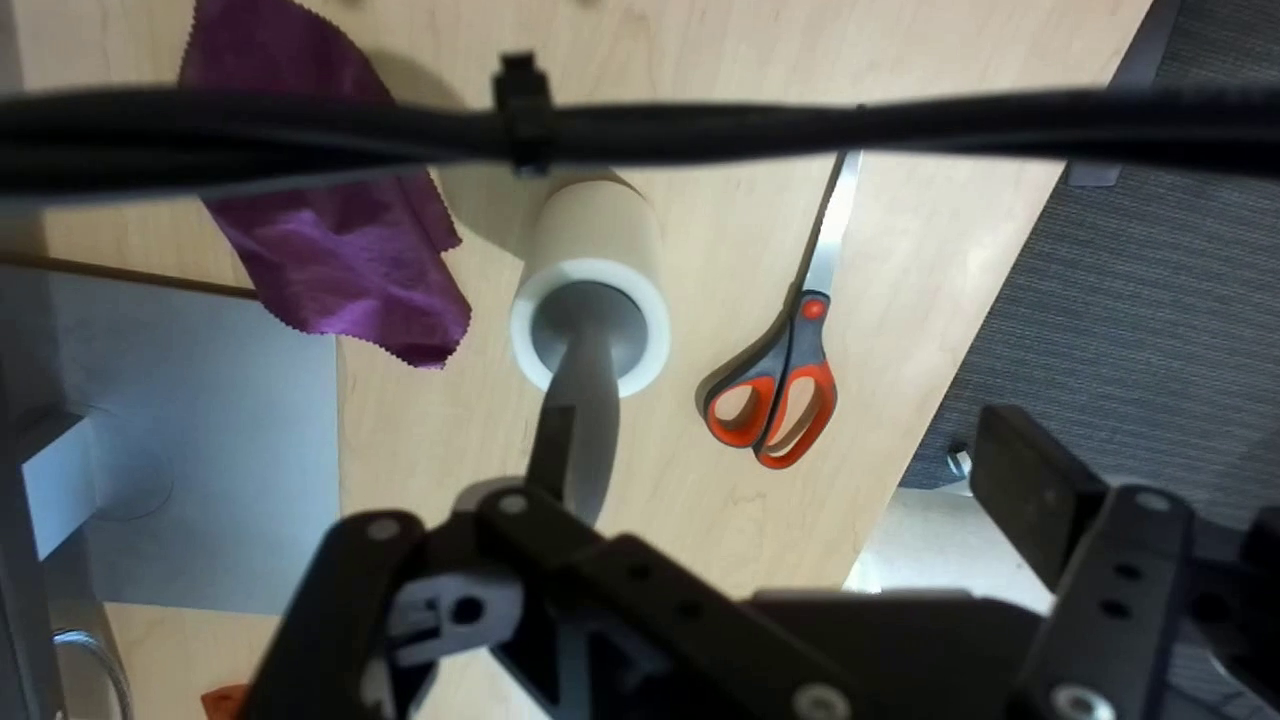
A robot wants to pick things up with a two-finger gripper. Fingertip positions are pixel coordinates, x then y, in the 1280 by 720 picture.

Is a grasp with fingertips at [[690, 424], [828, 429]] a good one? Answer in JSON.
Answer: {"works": true}

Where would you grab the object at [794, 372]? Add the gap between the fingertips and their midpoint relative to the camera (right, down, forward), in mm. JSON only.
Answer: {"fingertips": [[733, 352], [839, 403]], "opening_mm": 75, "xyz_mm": [83, 10, 427]}

